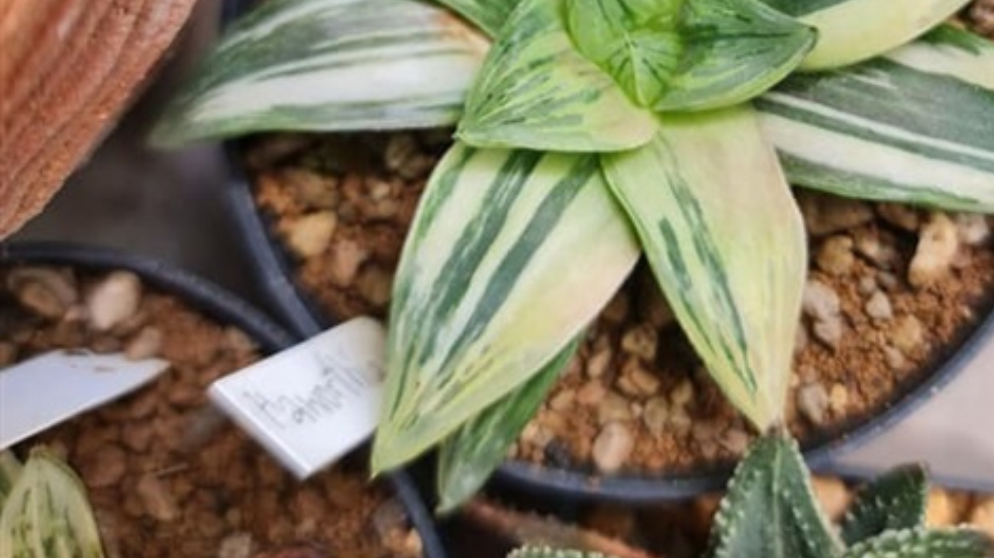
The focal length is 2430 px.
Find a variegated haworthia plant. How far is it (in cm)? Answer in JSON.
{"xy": [637, 22], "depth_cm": 23.0}
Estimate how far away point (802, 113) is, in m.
0.24
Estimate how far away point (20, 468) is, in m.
0.24
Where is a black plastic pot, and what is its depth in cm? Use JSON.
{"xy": [825, 442], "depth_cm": 24.8}
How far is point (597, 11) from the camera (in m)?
0.23
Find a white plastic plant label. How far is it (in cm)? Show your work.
Location: (311, 396)
Opposite edges: (246, 430), (383, 358)
Apparent size = √((383 - 246)² + (430 - 358)²) = 155 px
Real size ≈ 1.5 cm
Distance = focal length · real size / apparent size = 2430 · 1.5 / 155 = 23.5 cm
